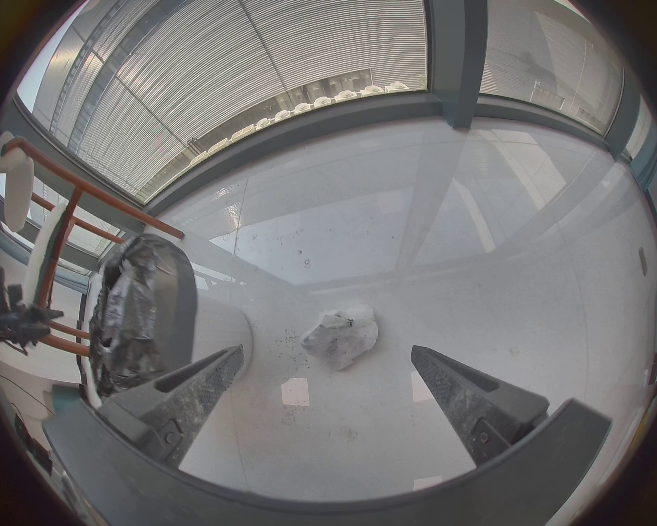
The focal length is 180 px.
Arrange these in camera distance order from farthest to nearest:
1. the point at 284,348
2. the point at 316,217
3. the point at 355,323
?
the point at 316,217 → the point at 284,348 → the point at 355,323

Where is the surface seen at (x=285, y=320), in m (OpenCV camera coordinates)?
(-0.079, 0.105, 0.323)

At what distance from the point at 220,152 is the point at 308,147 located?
0.376m

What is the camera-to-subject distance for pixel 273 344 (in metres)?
0.313

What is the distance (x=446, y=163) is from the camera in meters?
0.337

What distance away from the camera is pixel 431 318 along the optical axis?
10.01 inches

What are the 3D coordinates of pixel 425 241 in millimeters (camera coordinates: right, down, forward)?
(178, -41, 298)

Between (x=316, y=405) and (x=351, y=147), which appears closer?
(x=316, y=405)

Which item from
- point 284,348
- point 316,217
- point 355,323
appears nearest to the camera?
point 355,323

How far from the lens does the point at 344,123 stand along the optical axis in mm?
448

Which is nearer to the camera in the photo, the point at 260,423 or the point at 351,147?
the point at 260,423

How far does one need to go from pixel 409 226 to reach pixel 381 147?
25.0 centimetres

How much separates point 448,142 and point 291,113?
1.613ft

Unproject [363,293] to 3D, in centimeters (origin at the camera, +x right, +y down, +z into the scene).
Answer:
(6.2, 5.1, 30.0)

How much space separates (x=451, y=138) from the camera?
0.357 meters

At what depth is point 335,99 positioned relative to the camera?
443 millimetres

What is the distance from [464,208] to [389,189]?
6.31 inches

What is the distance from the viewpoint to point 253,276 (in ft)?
1.232

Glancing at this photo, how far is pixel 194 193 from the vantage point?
0.598 meters

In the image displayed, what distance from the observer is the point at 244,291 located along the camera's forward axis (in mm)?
369

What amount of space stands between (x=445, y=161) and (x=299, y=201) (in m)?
0.367

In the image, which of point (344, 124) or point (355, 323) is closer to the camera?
point (355, 323)

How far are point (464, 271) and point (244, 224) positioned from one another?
0.502 metres
